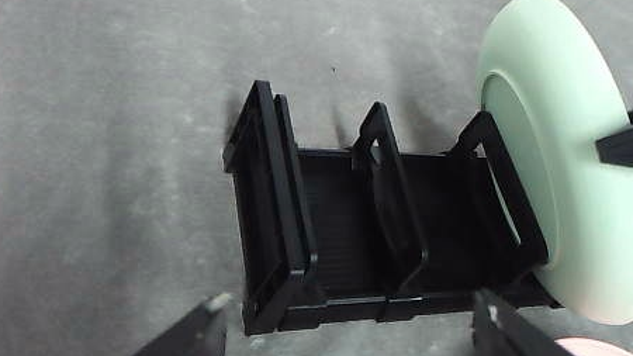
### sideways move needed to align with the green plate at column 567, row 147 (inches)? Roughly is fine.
Right: 4 in

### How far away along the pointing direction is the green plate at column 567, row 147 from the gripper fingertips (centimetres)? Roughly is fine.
18 cm

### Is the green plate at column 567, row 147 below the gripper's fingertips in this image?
No

